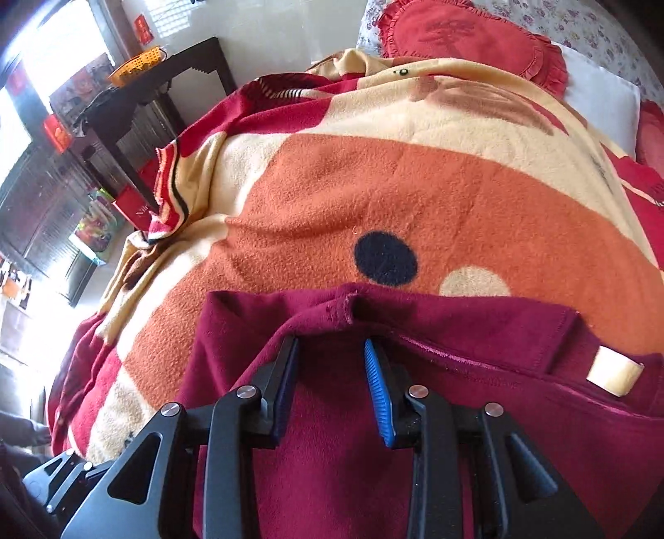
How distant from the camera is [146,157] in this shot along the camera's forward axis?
145.5 centimetres

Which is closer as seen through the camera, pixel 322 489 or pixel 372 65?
pixel 322 489

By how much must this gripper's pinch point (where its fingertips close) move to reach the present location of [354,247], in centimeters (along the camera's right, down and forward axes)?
(1.0, -5.3, 0.6)

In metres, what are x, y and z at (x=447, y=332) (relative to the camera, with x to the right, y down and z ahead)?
(0.049, 0.023, 0.100)

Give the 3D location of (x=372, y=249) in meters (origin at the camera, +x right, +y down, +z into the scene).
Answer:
(0.020, -0.015, 0.131)

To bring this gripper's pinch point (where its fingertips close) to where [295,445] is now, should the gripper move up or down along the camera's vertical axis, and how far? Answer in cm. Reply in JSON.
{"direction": "down", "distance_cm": 3.2}

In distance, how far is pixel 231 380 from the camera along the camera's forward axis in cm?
10.9

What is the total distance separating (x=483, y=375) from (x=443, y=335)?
27 mm

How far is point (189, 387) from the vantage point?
0.367 ft

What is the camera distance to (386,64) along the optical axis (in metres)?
0.244

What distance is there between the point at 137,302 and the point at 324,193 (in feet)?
0.551

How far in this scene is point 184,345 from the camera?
13.6cm

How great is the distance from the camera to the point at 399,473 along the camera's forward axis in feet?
0.241

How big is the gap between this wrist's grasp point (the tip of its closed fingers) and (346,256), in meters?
0.050

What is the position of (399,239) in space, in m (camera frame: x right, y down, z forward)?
(0.033, -0.020, 0.125)

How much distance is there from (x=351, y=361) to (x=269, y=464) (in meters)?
0.061

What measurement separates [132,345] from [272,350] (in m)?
0.129

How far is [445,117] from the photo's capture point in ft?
0.487

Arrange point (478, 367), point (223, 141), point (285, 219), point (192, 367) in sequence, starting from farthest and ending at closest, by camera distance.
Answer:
point (223, 141), point (285, 219), point (192, 367), point (478, 367)

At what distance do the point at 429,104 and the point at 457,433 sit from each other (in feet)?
0.723

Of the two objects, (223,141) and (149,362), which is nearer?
(149,362)

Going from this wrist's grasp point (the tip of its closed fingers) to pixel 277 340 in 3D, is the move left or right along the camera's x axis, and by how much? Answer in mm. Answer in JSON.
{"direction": "left", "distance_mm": 25}

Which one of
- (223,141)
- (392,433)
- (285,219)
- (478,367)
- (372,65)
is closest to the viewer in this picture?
(392,433)

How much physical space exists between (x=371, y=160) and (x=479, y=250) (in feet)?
0.290

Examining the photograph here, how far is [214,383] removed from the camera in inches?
4.40

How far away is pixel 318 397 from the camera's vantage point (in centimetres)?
10.2

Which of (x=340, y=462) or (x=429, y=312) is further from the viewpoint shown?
(x=429, y=312)
